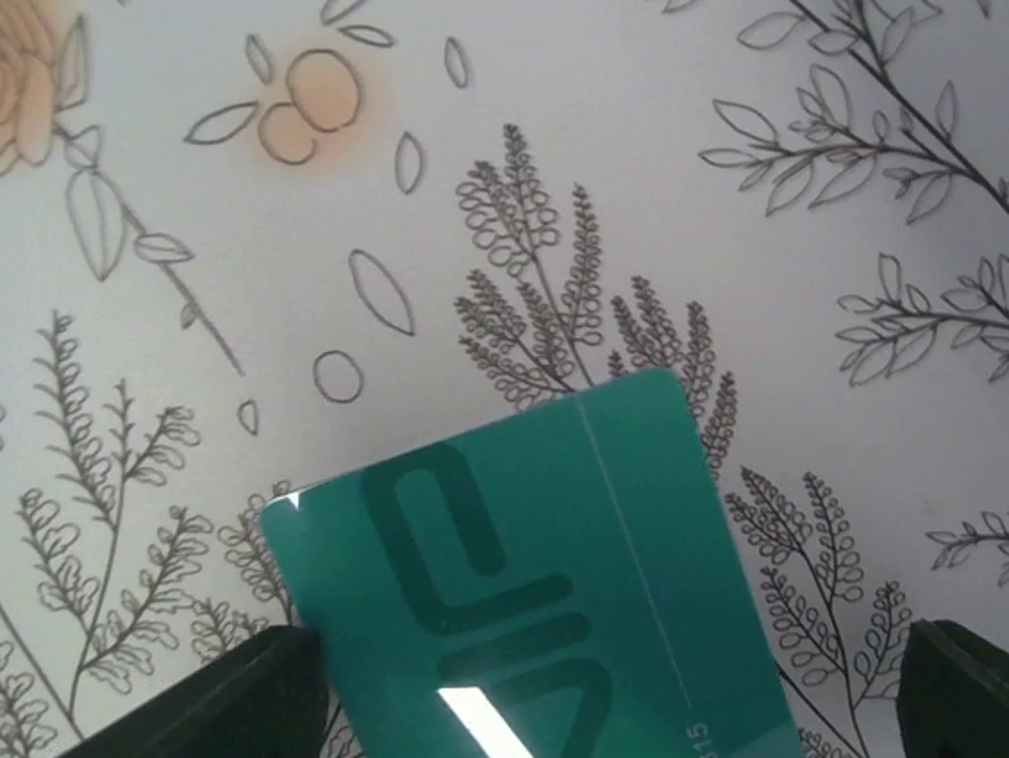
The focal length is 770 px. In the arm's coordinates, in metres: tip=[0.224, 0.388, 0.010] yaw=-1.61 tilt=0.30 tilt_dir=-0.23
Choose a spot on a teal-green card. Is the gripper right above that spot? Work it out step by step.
Teal-green card: pixel (513, 569)
Spot straight below the gripper: (618, 661)
Error right in the image ≈ -0.013 m
Error up in the image ≈ 0.012 m
Image right, in the arm's axes = (cos(yaw), sin(yaw)) = (cos(-1.61), sin(-1.61)) = (-0.039, -0.999)
Image up, in the arm's axes = (-sin(yaw), cos(yaw)) = (0.999, -0.039)
Move = error right × image right + error up × image up = -0.013 × (-0.039, -0.999) + 0.012 × (0.999, -0.039) = (0.012, 0.013) m
Goal = tip + move = (0.224, 0.388) + (0.012, 0.013) = (0.236, 0.401) m
Distance to move = √(0.012² + 0.013²) = 0.018 m
Lined up (within 0.02 m)? 0.018 < 0.02, so yes
